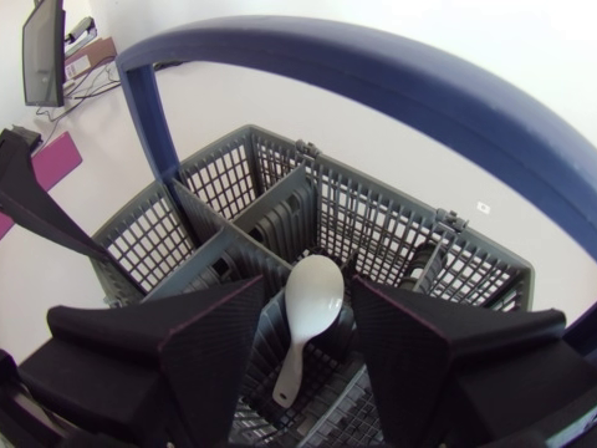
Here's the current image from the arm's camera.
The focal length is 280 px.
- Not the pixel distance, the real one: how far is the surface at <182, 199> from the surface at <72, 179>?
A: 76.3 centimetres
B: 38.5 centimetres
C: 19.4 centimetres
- B
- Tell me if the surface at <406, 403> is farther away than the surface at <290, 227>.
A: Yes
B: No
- B
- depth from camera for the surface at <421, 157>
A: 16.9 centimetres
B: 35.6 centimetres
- B
